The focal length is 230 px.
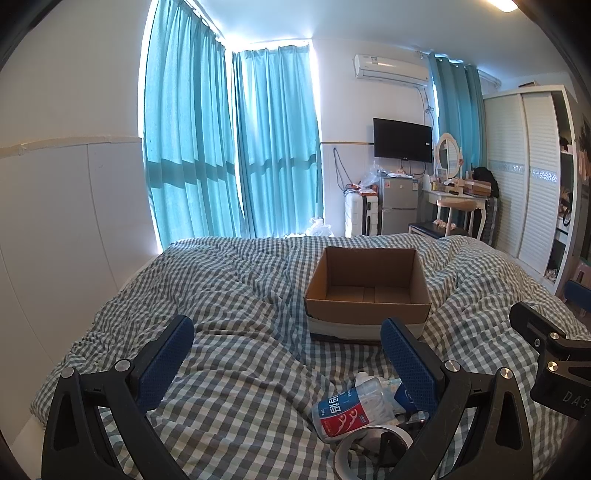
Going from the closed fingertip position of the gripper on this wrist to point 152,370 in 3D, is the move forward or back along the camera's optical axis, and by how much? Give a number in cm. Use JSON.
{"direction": "back", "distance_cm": 6.5}

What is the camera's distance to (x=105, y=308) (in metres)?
0.504

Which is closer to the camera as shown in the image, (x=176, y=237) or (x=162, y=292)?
(x=162, y=292)

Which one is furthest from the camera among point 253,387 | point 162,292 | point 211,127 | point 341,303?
point 211,127

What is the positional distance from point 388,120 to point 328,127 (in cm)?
67.7

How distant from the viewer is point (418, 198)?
2.128m

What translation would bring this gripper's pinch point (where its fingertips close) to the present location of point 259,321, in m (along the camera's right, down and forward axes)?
(-0.053, 0.096, 0.291)

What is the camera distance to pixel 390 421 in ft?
0.593

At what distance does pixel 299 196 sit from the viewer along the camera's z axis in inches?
100.26

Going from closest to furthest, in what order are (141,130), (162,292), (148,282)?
(162,292) < (148,282) < (141,130)

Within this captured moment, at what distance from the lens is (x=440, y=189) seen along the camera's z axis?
1988 mm

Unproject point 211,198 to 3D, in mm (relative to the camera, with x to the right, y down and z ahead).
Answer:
(-611, -441, 1731)

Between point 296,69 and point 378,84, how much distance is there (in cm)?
93.8

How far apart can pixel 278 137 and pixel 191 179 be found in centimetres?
131.1

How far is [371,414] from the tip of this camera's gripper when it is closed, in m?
0.180

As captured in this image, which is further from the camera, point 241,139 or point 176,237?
point 241,139

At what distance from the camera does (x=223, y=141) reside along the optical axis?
78.42 inches

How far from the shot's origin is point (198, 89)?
4.285ft

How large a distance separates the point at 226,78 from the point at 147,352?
103.91 inches

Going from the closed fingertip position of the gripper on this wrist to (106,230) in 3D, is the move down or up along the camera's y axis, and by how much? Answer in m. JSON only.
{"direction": "up", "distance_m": 0.115}

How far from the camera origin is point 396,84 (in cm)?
180.0

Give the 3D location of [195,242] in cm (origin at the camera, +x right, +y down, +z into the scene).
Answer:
(-39.1, -4.7, 91.6)

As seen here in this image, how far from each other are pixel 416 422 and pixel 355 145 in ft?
8.148

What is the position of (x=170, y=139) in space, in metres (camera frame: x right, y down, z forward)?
(-0.694, -0.681, 1.110)

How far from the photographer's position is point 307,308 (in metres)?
0.384

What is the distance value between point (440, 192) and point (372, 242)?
187.5 centimetres

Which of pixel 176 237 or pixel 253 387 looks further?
pixel 176 237
